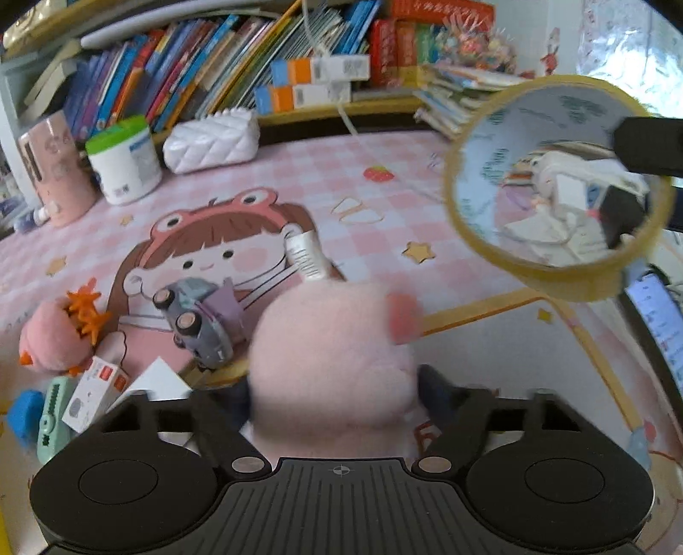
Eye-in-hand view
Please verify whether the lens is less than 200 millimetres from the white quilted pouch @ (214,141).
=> No.
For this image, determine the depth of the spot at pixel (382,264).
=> 245 millimetres.
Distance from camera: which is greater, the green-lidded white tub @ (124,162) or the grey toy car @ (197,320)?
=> The green-lidded white tub.
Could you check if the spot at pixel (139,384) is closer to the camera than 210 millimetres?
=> Yes.
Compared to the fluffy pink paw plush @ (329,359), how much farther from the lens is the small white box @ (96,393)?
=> 49 millimetres.
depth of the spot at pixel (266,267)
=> 247 millimetres.
